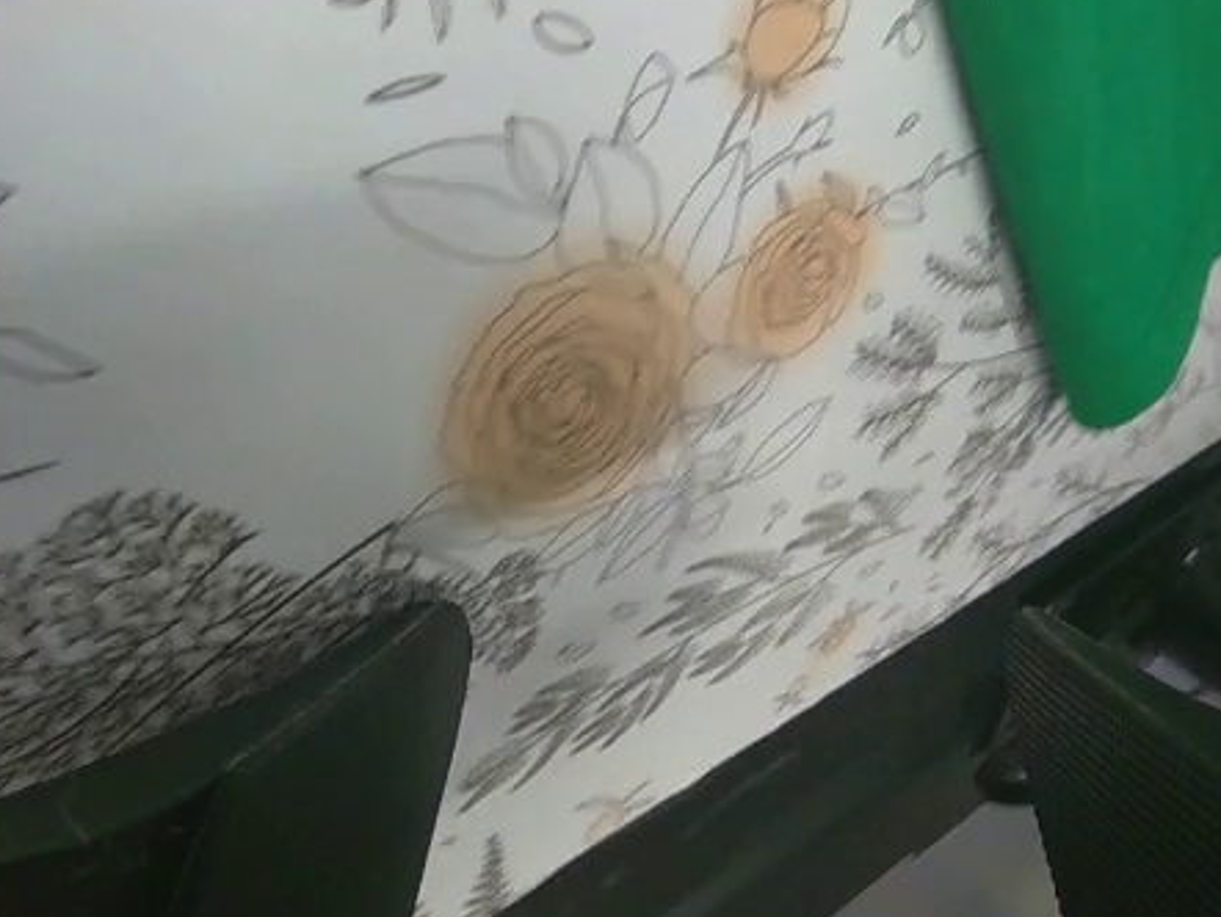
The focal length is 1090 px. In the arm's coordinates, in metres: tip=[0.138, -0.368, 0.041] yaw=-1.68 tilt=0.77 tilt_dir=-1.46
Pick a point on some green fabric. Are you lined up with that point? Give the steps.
Green fabric: at (1172, 1)
Where the gripper would land, going straight down: (602, 532)
Error right in the image ≈ 0.113 m
Error up in the image ≈ 0.058 m
Image right, in the arm's axes = (cos(yaw), sin(yaw)) = (cos(-1.68), sin(-1.68)) = (-0.109, -0.994)
Image up, in the arm's axes = (-sin(yaw), cos(yaw)) = (0.994, -0.109)
Move = error right × image right + error up × image up = 0.113 × (-0.109, -0.994) + 0.058 × (0.994, -0.109) = (0.045, -0.119) m
New position = tip + move = (0.138, -0.368) + (0.045, -0.119) = (0.183, -0.487) m
Length of the move = √(0.045² + (-0.119)²) = 0.127 m
Lined up (within 0.02 m)? 0.127 ≥ 0.02, so no
